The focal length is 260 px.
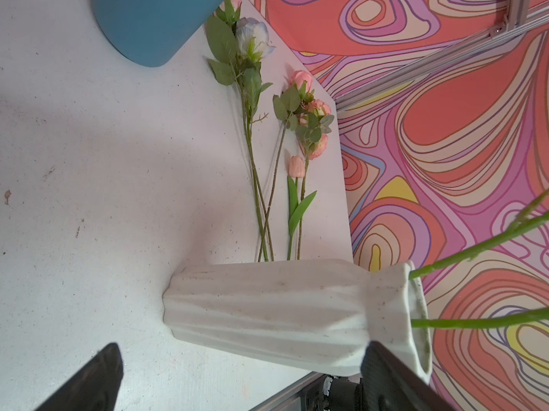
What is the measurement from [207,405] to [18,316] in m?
0.223

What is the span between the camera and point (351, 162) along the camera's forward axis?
906 mm

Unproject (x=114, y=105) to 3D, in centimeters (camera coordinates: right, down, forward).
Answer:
(-17.6, -10.3, 26.7)

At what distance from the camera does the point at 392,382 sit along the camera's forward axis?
82mm

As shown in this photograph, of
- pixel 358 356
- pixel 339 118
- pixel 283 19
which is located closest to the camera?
pixel 358 356

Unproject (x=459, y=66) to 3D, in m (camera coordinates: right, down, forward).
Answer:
(0.496, -0.355, 0.790)

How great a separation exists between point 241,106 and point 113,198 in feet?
0.954

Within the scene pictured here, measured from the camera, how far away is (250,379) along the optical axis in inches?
14.47

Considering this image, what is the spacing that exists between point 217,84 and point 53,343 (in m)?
0.386

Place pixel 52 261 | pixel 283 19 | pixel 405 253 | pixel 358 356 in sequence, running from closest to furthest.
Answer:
pixel 358 356, pixel 52 261, pixel 283 19, pixel 405 253

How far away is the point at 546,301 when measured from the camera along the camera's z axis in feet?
2.017

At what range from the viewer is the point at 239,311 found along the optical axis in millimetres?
210

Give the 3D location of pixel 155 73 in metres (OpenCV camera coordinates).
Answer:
(-0.154, -0.160, 0.322)

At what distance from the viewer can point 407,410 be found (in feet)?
0.250

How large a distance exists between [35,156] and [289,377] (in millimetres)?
459

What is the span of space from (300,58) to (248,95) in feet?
1.312

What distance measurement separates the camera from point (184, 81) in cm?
36.3

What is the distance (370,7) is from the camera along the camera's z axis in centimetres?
65.8

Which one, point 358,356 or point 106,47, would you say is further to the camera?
point 106,47

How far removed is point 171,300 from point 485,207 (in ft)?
2.477

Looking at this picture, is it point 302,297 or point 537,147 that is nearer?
point 302,297

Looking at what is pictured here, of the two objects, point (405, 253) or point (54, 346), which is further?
point (405, 253)

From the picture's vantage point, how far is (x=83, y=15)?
0.256 metres
